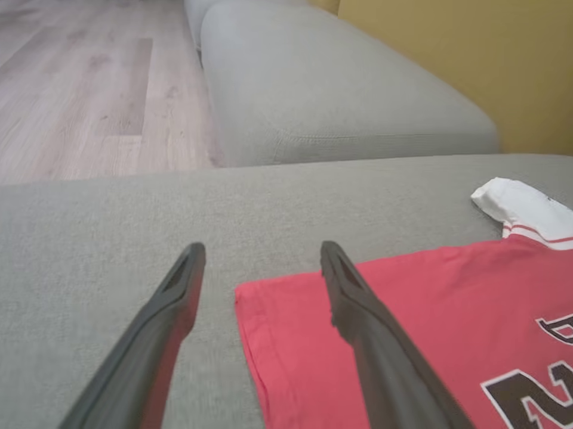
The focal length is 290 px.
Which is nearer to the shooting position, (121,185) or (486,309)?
(486,309)

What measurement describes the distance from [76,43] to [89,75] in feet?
1.795

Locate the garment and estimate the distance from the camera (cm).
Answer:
[446,310], 22.8 cm

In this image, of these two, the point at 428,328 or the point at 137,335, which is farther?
the point at 428,328

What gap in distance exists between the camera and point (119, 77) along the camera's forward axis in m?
1.348

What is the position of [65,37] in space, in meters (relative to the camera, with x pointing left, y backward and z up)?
(1.365, -1.678, 1.107)

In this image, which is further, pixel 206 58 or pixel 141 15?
pixel 141 15

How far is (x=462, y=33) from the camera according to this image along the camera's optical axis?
78.3 cm

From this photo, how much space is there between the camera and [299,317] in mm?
207

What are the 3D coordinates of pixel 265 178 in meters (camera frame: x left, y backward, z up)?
(0.026, -0.346, 0.043)

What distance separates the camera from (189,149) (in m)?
0.998

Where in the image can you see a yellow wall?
(505, 59)

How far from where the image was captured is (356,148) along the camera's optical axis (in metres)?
0.535

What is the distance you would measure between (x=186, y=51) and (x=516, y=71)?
1.665 metres

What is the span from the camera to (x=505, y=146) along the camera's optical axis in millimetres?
703

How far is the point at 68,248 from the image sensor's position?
0.228 m

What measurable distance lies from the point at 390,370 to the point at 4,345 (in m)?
0.240

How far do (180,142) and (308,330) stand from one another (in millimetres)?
973

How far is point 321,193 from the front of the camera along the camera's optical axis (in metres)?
0.329
